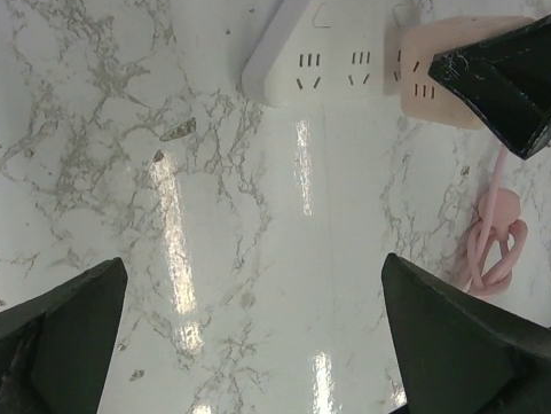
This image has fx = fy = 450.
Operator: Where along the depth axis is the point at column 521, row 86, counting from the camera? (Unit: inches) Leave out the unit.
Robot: 8.8
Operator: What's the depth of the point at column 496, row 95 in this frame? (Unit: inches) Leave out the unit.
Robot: 9.3
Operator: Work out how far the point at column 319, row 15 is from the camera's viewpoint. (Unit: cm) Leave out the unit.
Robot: 27.6
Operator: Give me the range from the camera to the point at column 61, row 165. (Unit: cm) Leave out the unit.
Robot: 25.4
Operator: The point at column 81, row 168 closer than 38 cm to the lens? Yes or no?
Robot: yes
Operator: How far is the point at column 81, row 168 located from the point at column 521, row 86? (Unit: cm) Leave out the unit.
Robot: 24.0
